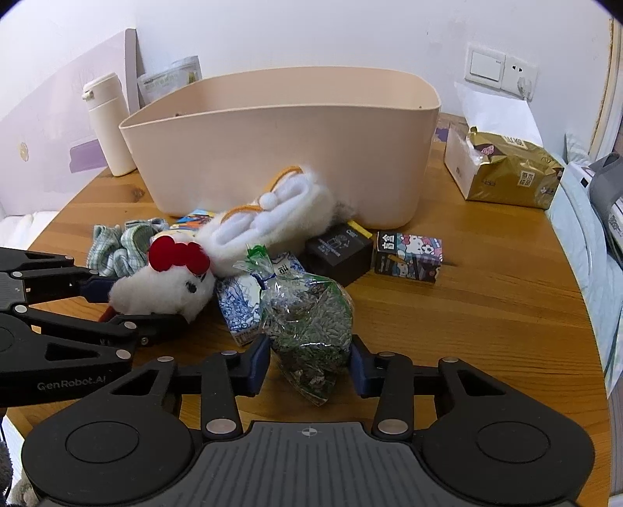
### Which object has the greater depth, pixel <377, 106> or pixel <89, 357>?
pixel <377, 106>

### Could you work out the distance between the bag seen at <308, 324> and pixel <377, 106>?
13.7 centimetres

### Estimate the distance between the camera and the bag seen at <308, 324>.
12.7 centimetres

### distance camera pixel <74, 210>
34.8 centimetres

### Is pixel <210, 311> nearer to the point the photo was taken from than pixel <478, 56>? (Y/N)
Y

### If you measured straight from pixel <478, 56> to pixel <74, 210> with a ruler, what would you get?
80.3 centimetres

